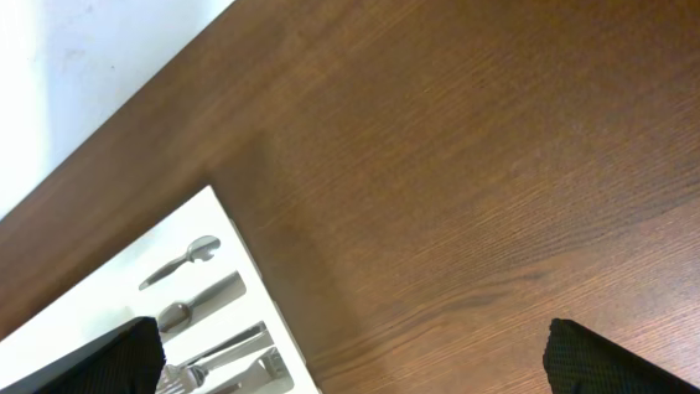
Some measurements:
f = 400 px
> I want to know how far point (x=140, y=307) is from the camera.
50.4 centimetres
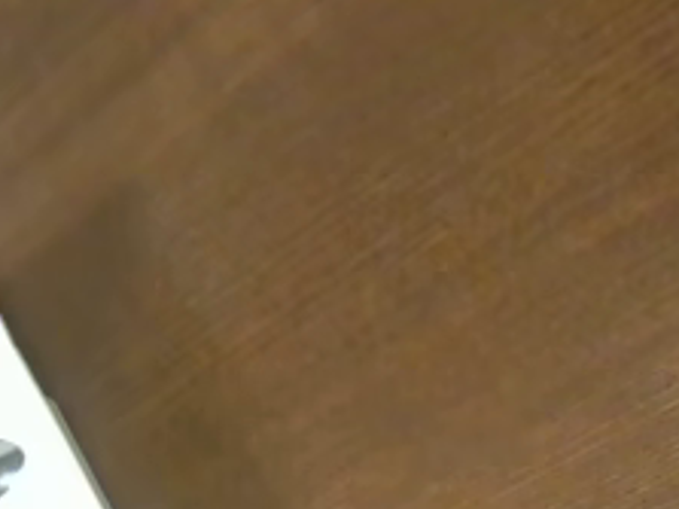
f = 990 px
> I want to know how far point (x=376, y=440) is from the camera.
40.4 centimetres
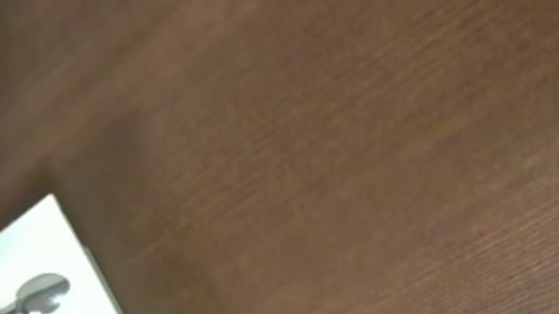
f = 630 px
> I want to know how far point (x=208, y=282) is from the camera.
42.3 centimetres
